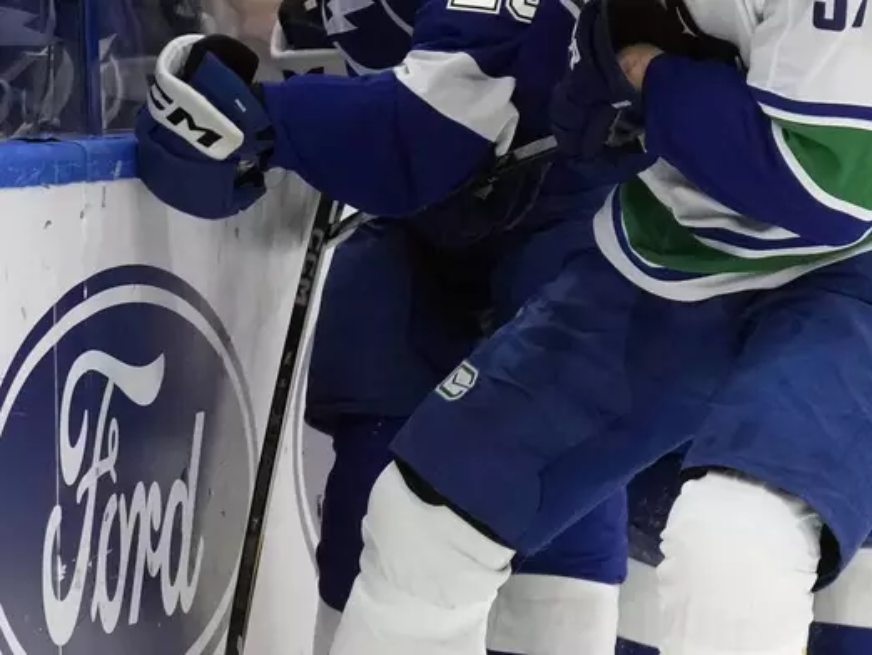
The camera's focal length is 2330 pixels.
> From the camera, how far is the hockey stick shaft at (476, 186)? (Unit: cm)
I'd estimate 294.5 cm.
